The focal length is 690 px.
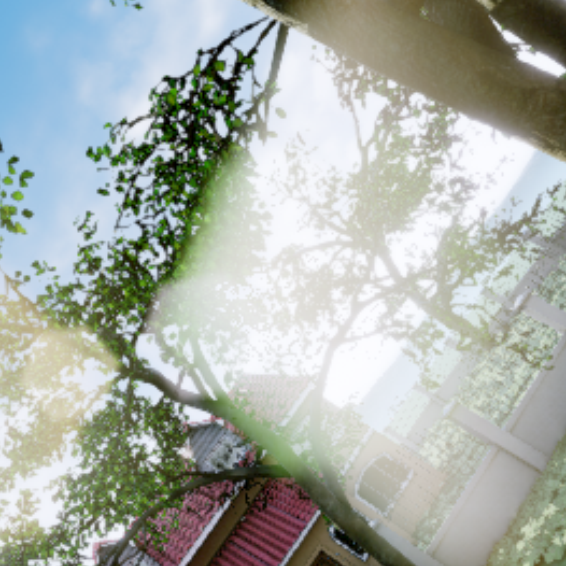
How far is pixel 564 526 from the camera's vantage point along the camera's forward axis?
14181mm

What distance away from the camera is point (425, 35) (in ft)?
15.5

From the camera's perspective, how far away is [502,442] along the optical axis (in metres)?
18.3

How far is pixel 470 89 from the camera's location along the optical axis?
473 centimetres

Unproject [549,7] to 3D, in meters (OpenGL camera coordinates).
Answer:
(1.28, 1.37, -4.10)

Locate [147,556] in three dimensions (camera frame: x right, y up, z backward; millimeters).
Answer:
(-5354, -10794, -25602)

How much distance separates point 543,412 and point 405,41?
15972 mm

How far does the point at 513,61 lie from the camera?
4.78 metres

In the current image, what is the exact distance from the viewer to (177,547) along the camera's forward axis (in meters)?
26.0

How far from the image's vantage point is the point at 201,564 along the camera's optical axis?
84.3 ft

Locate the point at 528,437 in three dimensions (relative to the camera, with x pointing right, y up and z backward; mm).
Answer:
(5780, -3980, -18548)

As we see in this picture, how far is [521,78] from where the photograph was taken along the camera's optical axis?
4.75 meters

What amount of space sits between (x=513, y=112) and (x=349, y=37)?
1100mm

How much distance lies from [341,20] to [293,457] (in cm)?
1172

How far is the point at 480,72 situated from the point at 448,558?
1489cm

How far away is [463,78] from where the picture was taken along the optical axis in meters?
4.71

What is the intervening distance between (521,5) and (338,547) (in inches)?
915
